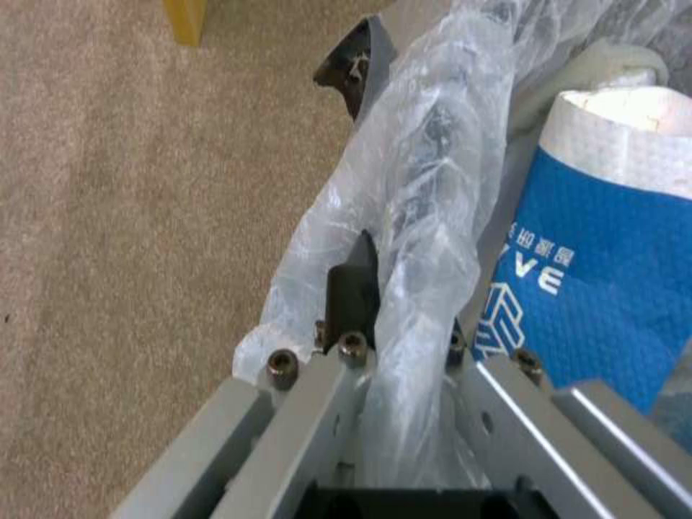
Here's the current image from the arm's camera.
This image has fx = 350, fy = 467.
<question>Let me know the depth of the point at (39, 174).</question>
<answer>The depth is 35.0 centimeters.</answer>
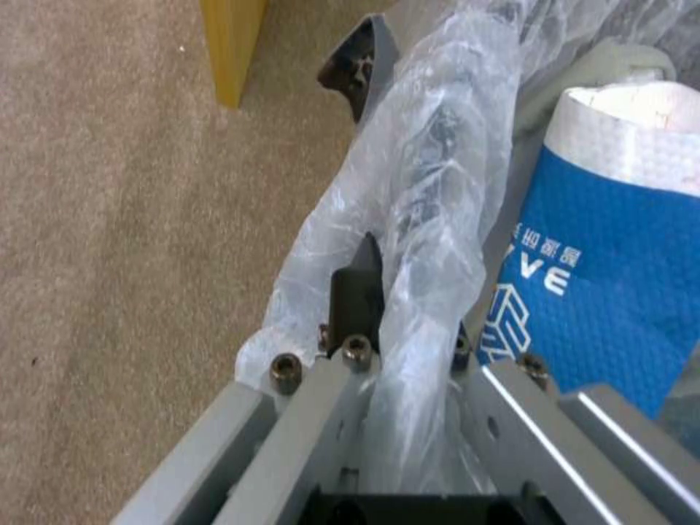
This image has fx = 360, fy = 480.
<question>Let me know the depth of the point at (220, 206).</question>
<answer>The depth is 39.5 centimeters.</answer>
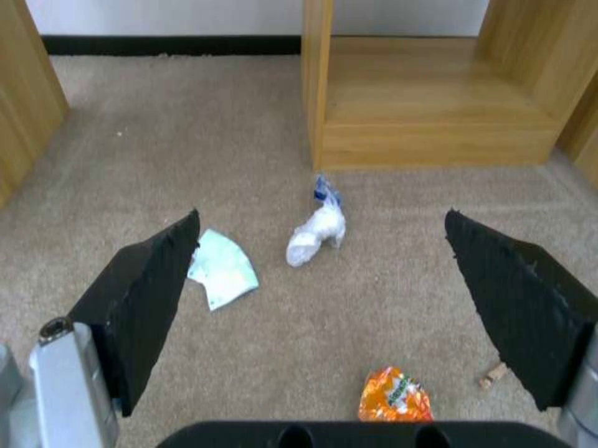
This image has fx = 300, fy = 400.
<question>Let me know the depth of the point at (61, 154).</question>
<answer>The depth is 70.2 centimeters.</answer>
